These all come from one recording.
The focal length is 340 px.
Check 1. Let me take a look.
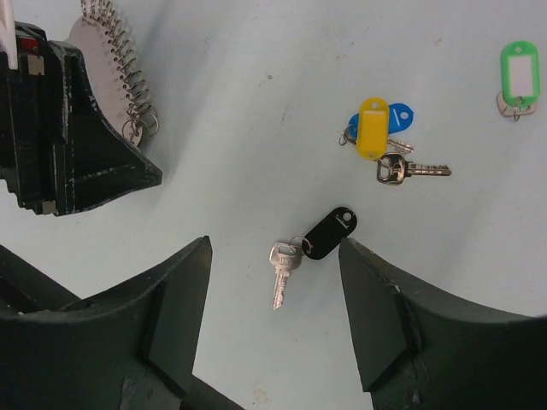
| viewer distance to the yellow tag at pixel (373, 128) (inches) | 9.8 |
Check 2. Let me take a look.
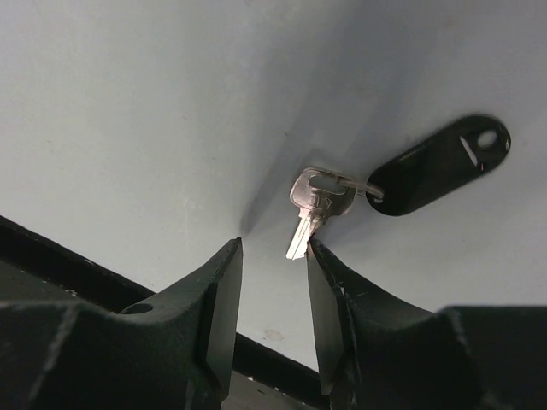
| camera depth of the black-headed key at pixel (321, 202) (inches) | 5.3 |
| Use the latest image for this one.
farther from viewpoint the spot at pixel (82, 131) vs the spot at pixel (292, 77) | spot at pixel (82, 131) |
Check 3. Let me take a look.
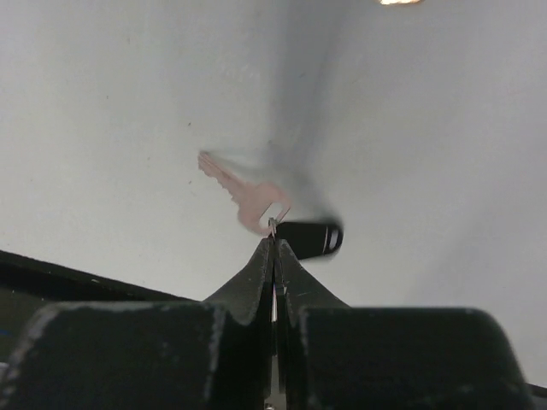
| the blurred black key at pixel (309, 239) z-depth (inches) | 7.6 |
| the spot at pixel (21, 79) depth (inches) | 6.1 |
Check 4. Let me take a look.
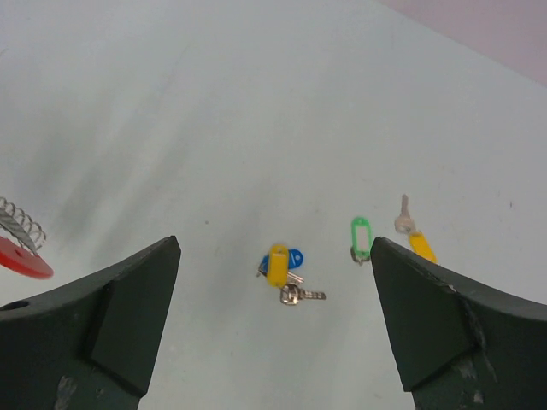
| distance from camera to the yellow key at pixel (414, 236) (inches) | 16.5 |
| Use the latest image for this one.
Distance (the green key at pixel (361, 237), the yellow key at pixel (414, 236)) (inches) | 2.8 |
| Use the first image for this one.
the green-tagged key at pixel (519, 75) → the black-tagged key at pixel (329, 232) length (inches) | 6.9 |
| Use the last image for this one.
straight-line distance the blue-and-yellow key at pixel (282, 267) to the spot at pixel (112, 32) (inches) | 15.4 |
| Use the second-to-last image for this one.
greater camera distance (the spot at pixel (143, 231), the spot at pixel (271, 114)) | spot at pixel (143, 231) |
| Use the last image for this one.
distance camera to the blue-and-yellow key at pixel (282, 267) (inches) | 14.8 |
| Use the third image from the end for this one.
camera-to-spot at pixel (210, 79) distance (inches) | 4.5 |
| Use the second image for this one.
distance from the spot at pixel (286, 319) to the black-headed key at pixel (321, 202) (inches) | 3.4 |
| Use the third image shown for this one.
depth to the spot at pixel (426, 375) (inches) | 1.2 |
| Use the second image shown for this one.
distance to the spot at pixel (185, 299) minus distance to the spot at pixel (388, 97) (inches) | -1.0 |
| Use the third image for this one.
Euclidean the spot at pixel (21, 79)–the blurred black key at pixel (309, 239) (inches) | 6.4 |
